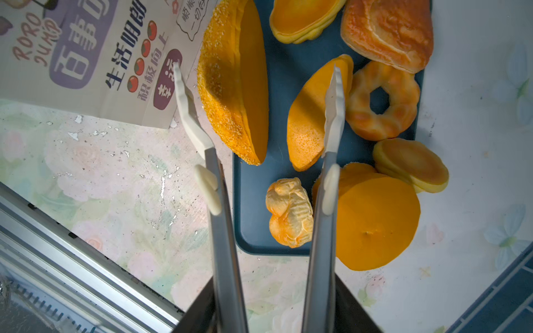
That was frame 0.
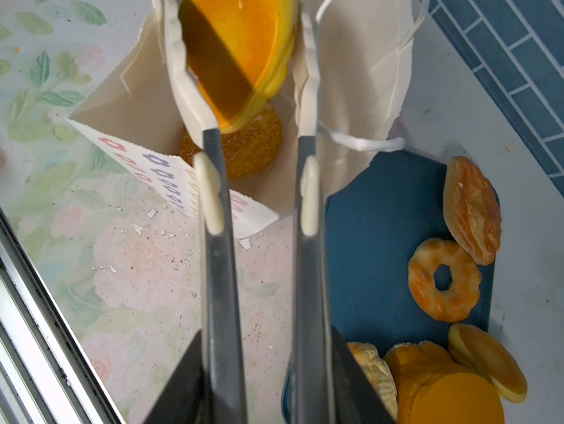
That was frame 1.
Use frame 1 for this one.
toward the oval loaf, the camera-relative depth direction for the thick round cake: farther
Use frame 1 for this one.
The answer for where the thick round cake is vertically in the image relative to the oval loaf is up.
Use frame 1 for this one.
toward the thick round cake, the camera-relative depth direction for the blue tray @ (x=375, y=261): closer
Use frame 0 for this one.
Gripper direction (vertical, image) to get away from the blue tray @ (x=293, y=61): down.
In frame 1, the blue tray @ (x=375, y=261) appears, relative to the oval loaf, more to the left.
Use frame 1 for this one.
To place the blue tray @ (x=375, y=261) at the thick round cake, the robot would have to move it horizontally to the left in the image.
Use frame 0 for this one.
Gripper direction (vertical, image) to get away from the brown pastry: down.
